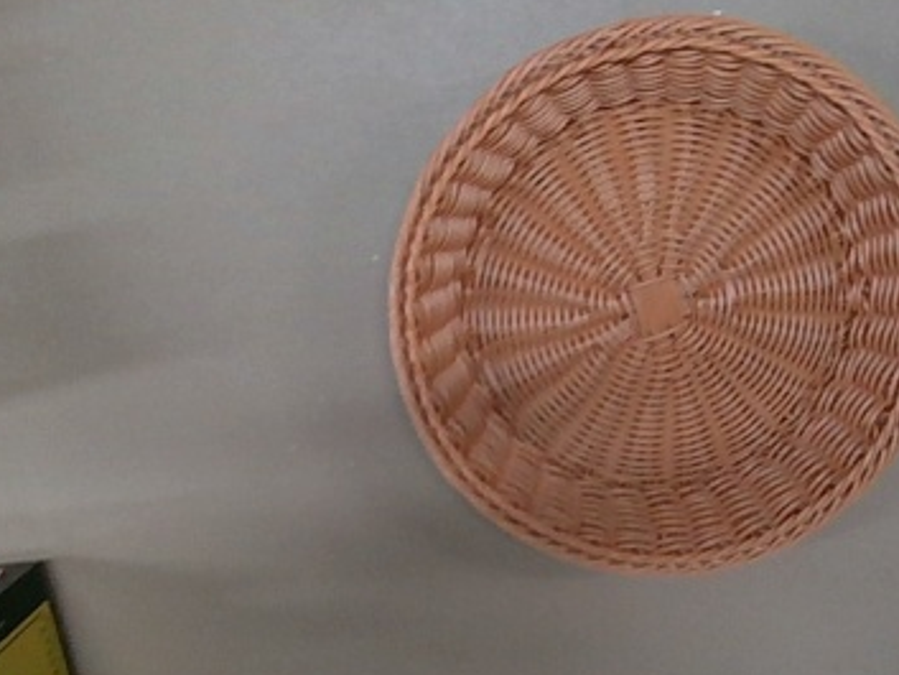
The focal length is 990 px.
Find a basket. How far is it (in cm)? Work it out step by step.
Location: (668, 286)
Edges: (669, 19), (669, 571)
Size in pixels = 571 - 19 = 552 px
Real size: about 28.9 cm
Distance = focal length * real size / size in pixels = 990 * 28.9 / 552 = 51.8 cm
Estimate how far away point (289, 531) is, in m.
0.615
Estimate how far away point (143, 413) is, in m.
0.598
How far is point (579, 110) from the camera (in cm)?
52.3
